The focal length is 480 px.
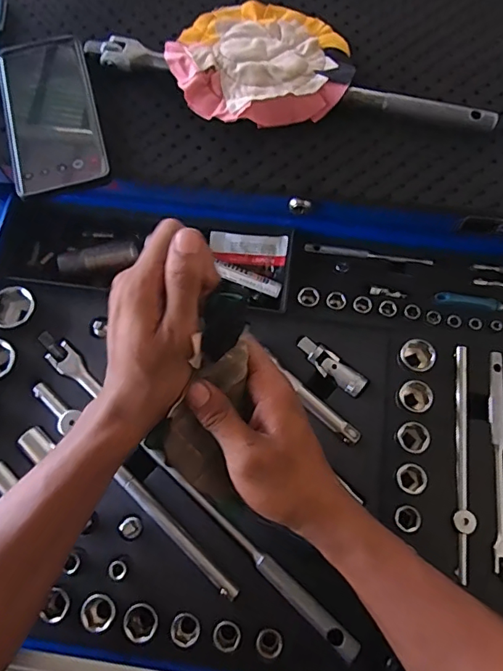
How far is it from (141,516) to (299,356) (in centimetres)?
19.0

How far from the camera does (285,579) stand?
381mm

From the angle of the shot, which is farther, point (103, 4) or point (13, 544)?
point (103, 4)

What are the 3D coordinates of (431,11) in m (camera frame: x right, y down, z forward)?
(0.179, -0.322, 0.475)

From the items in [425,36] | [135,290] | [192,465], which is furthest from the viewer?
[425,36]

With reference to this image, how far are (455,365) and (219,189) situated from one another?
0.260 m

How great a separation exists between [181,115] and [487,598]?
0.474 meters

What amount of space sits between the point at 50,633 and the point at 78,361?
21.1 centimetres

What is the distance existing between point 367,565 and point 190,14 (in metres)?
0.512

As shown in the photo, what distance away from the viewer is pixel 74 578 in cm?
37.1

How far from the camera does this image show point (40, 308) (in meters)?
0.454

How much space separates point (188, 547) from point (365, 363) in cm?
21.6

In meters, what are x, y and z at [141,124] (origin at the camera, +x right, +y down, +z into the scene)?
(-0.099, -0.189, 0.432)

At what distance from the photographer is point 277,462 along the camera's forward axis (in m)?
0.311

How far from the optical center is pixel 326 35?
453 millimetres

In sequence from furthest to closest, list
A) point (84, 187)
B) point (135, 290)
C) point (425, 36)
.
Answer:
point (425, 36), point (84, 187), point (135, 290)

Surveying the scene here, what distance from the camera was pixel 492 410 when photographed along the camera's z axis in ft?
1.380

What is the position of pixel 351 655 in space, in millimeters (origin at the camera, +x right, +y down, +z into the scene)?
(74, 237, 360)

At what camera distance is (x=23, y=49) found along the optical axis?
0.455 m

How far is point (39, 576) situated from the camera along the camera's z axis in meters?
0.314

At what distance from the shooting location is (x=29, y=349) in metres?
0.442

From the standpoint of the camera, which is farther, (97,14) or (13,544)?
(97,14)
